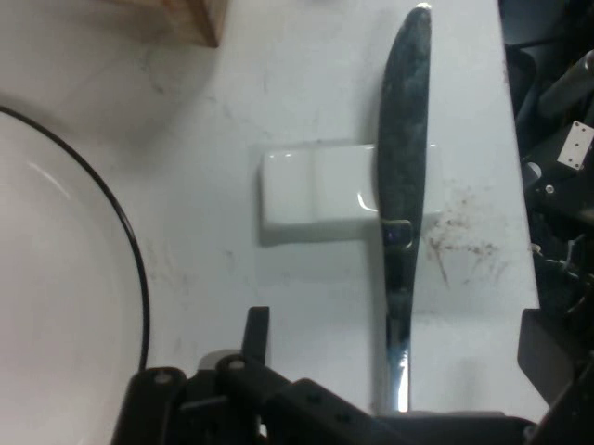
the spot at (510,128) depth from viewpoint ... 235 mm
measured depth of the spot at (225,188) ... 234 mm
distance from camera to the spot at (327,355) ... 224 mm
depth at the spot at (391,277) ... 216 mm
Distance (the spot at (327,355), the spot at (510,128)) ... 121 mm
